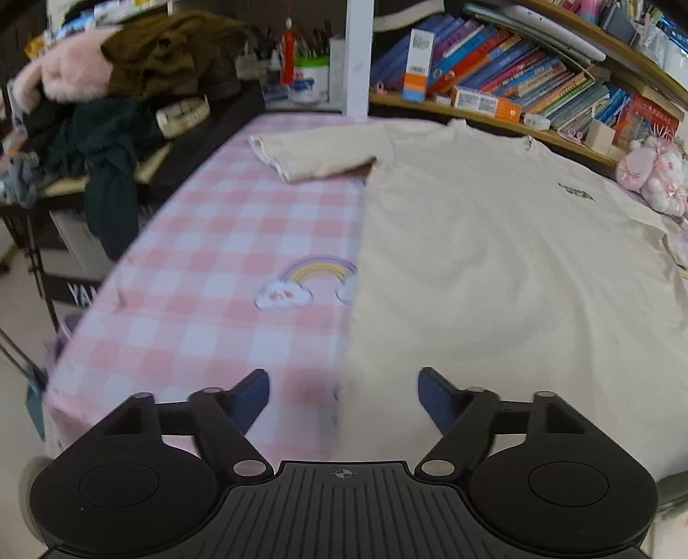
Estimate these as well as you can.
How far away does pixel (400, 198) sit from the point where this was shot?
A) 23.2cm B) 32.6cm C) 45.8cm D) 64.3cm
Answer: B) 32.6cm
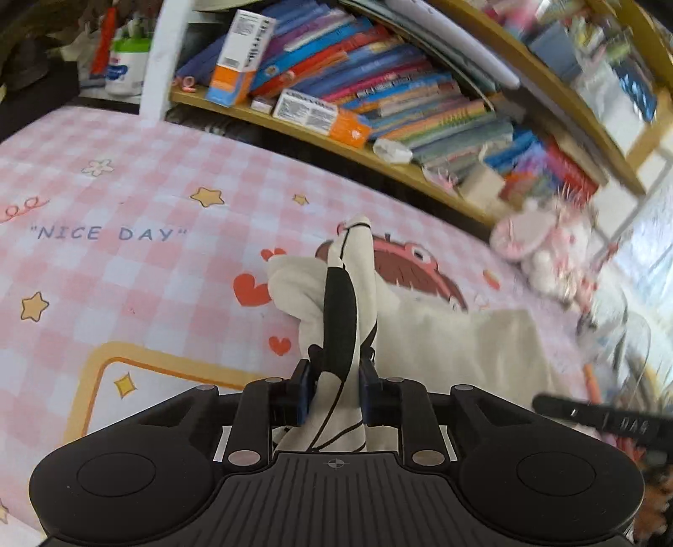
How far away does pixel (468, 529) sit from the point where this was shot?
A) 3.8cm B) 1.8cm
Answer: A) 3.8cm
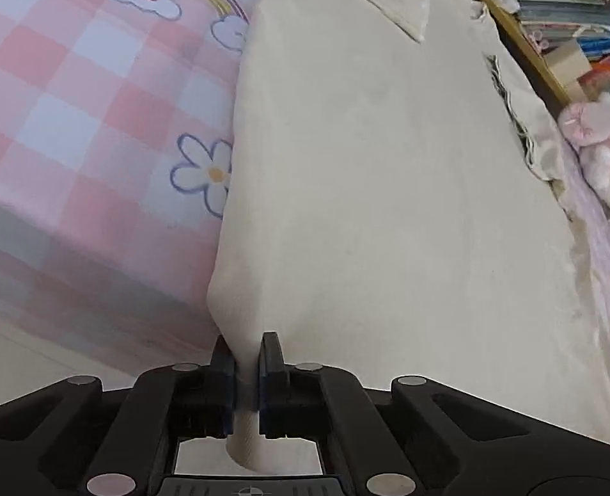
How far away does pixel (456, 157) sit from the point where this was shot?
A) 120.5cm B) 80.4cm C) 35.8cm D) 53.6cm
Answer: C) 35.8cm
